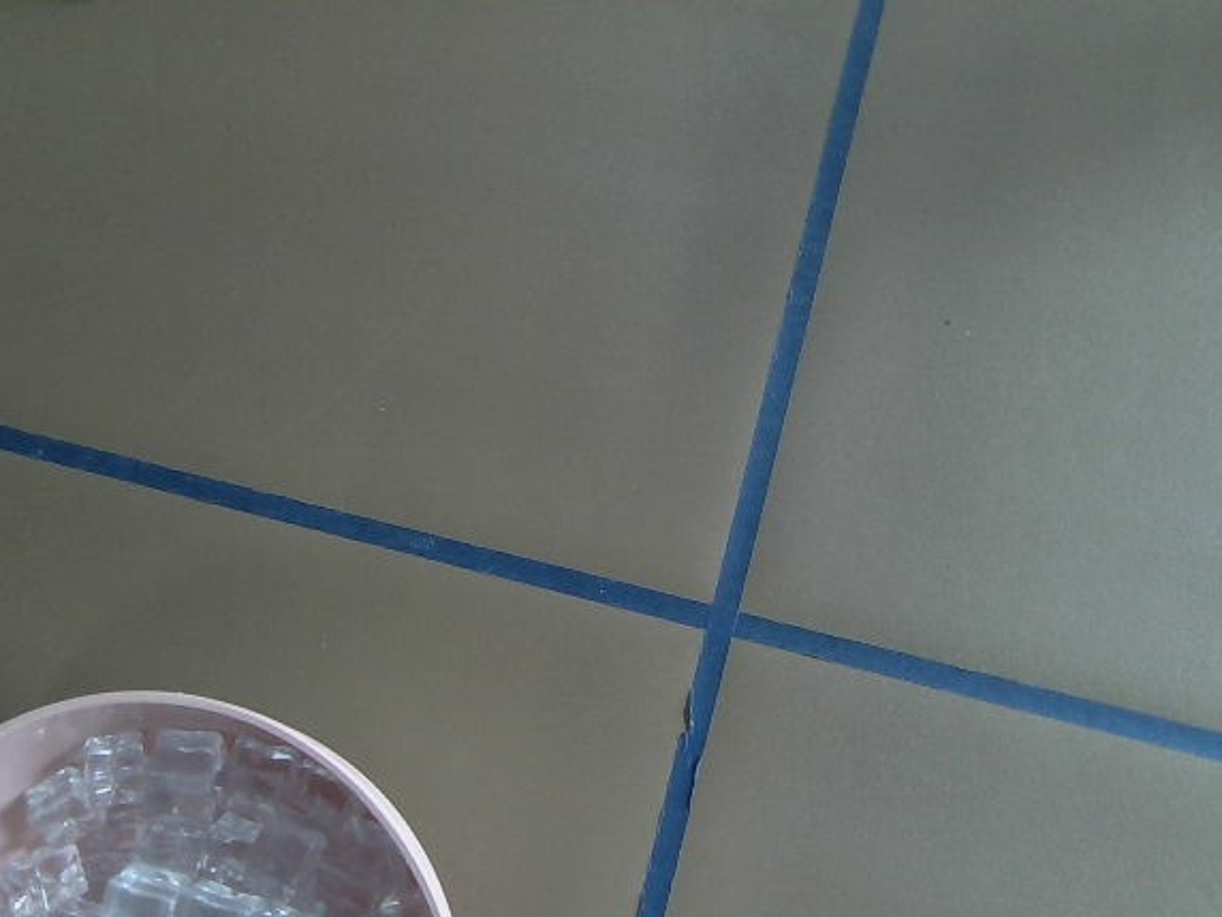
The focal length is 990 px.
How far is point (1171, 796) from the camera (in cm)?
35.9
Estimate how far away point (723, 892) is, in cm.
36.8
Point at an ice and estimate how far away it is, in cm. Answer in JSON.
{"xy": [60, 813], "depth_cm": 33.9}
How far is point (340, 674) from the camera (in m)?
0.391
